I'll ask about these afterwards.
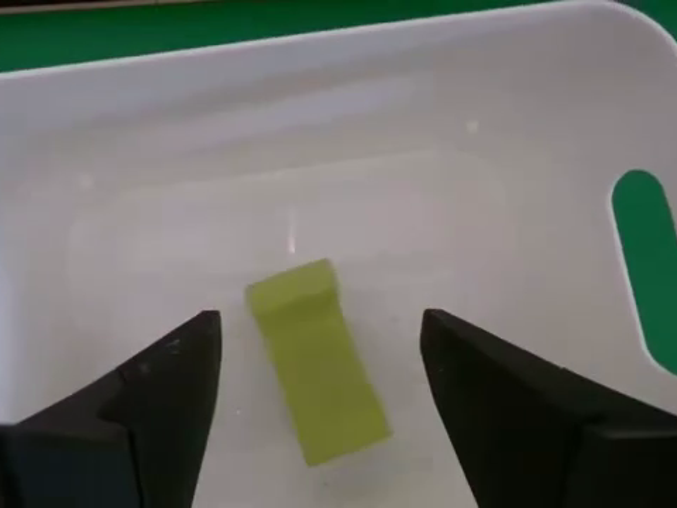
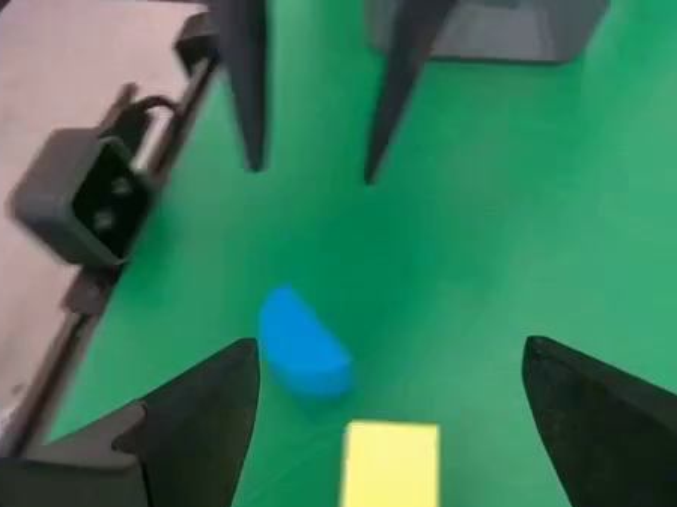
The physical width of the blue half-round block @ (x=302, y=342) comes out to 0.9in.
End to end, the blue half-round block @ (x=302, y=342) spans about 1.8in.
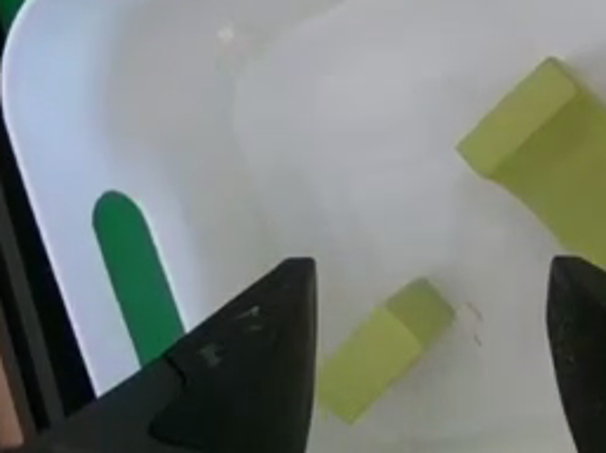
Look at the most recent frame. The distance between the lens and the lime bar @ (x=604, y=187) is 6.8in.
